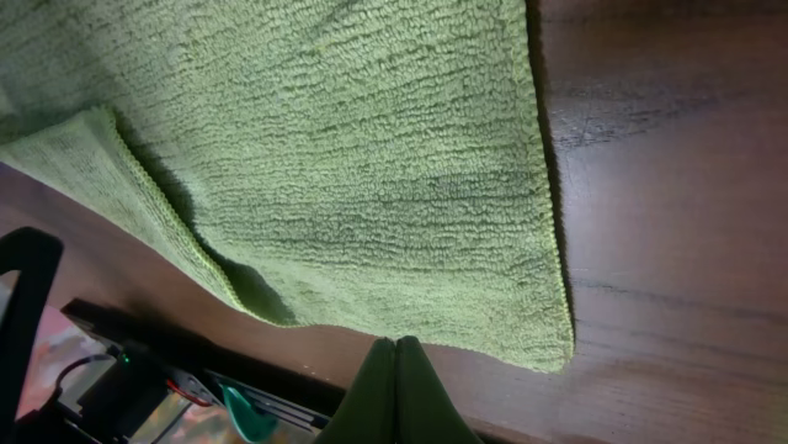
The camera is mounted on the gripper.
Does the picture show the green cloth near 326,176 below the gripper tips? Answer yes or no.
No.
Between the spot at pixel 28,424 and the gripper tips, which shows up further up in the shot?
The gripper tips.
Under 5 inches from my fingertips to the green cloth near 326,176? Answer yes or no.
Yes.
